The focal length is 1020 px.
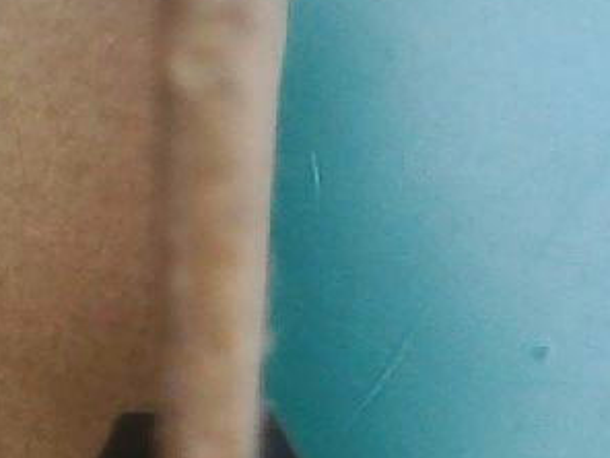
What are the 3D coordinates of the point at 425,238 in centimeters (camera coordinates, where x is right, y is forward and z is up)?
(3.3, 28.5, -0.3)

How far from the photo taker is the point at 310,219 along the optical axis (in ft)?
0.945

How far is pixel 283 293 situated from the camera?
289 millimetres

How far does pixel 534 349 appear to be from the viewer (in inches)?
11.14

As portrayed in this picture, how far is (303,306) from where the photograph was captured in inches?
11.34

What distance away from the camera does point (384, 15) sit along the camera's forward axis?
0.287 meters

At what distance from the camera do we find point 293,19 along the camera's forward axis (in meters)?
0.289

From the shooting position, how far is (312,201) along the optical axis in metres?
0.288

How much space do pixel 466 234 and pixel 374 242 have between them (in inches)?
0.98

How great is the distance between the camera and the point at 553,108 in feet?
0.929

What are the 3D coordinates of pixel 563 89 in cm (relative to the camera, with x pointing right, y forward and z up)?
(6.8, 28.3, 3.7)

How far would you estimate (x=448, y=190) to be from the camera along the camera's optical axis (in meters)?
0.285

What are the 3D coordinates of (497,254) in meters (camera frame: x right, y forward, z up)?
(0.052, 0.284, -0.007)
